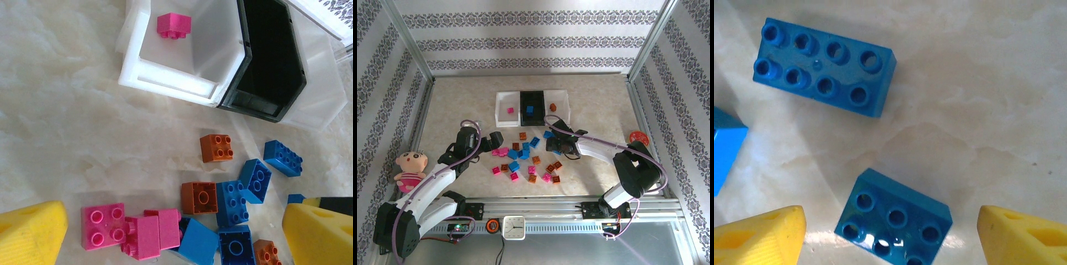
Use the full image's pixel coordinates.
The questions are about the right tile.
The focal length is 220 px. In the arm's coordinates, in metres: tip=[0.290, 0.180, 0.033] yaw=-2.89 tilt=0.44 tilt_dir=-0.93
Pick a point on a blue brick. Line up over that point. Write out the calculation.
Blue brick: pixel (893, 221)
Going straight down, the gripper lands at: (893, 214)
Gap right in the image ≈ 0.000 m
Gap up in the image ≈ -0.004 m
Image right, in the arm's axes = (cos(yaw), sin(yaw)) = (cos(-2.89), sin(-2.89)) = (-0.969, -0.249)
Image up, in the arm's axes = (-sin(yaw), cos(yaw)) = (0.249, -0.969)
Move = gap right × image right + gap up × image up = 0.000 × (-0.969, -0.249) + (-0.004) × (0.249, -0.969) = (-0.001, 0.004) m
Goal = tip + move = (0.290, 0.180) + (-0.001, 0.004) = (0.289, 0.184) m
Length of the move = √((-0.001)² + 0.004²) = 0.004 m
Lined up to begin with (within 0.02 m)? 0.004 < 0.02, so yes
